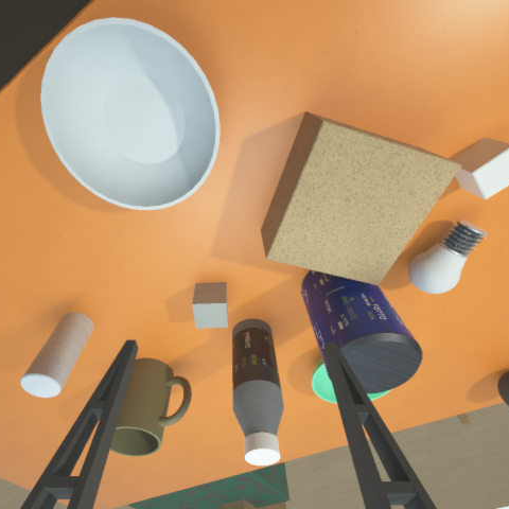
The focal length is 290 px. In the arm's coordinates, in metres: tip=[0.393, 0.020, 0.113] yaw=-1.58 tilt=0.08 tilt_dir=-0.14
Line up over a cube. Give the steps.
Cube: at (210, 304)
Spot straight below the gripper: (229, 199)
Offset right in the image ≈ -0.019 m
Offset up in the image ≈ -0.099 m
Image right, in the arm's axes = (cos(yaw), sin(yaw)) = (cos(-1.58), sin(-1.58)) = (-0.009, -1.000)
Image up, in the arm's axes = (-sin(yaw), cos(yaw)) = (1.000, -0.009)
Move = offset right × image right + offset up × image up = -0.019 × (-0.009, -1.000) + (-0.099) × (1.000, -0.009) = (-0.099, 0.020) m
New position = tip + move = (0.393, 0.020) + (-0.099, 0.020) = (0.294, 0.040) m
Distance to move = √((-0.099)² + 0.020²) = 0.101 m
Already lined up (within 0.02 m)? 0.101 ≥ 0.02, so no
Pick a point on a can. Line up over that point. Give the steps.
Can: at (362, 330)
Spot straight below the gripper: (229, 199)
Offset right in the image ≈ 0.101 m
Offset up in the image ≈ -0.065 m
Image right, in the arm's axes = (cos(yaw), sin(yaw)) = (cos(-1.58), sin(-1.58)) = (-0.009, -1.000)
Image up, in the arm's axes = (-sin(yaw), cos(yaw)) = (1.000, -0.009)
Move = offset right × image right + offset up × image up = 0.101 × (-0.009, -1.000) + (-0.065) × (1.000, -0.009) = (-0.066, -0.100) m
New position = tip + move = (0.393, 0.020) + (-0.066, -0.100) = (0.327, -0.080) m
Distance to move = √((-0.066)² + (-0.100)²) = 0.120 m
Already lined up (within 0.02 m)? 0.120 ≥ 0.02, so no
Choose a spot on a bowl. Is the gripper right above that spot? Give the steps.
Bowl: at (130, 113)
Spot straight below the gripper: (229, 199)
Offset right in the image ≈ -0.079 m
Offset up in the image ≈ 0.072 m
Image right, in the arm's axes = (cos(yaw), sin(yaw)) = (cos(-1.58), sin(-1.58)) = (-0.009, -1.000)
Image up, in the arm's axes = (-sin(yaw), cos(yaw)) = (1.000, -0.009)
Move = offset right × image right + offset up × image up = -0.079 × (-0.009, -1.000) + 0.072 × (1.000, -0.009) = (0.073, 0.078) m
New position = tip + move = (0.393, 0.020) + (0.073, 0.078) = (0.466, 0.098) m
Distance to move = √(0.073² + 0.078²) = 0.107 m
Lined up (within 0.02 m)? 0.107 ≥ 0.02, so no
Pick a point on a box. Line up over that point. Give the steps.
Box: at (350, 199)
Spot straight below the gripper: (229, 199)
Offset right in the image ≈ 0.089 m
Offset up in the image ≈ 0.021 m
Image right, in the arm's axes = (cos(yaw), sin(yaw)) = (cos(-1.58), sin(-1.58)) = (-0.009, -1.000)
Image up, in the arm's axes = (-sin(yaw), cos(yaw)) = (1.000, -0.009)
Move = offset right × image right + offset up × image up = 0.089 × (-0.009, -1.000) + 0.021 × (1.000, -0.009) = (0.020, -0.089) m
New position = tip + move = (0.393, 0.020) + (0.020, -0.089) = (0.413, -0.069) m
Distance to move = √(0.020² + (-0.089)²) = 0.091 m
Already lined up (within 0.02 m)? 0.091 ≥ 0.02, so no
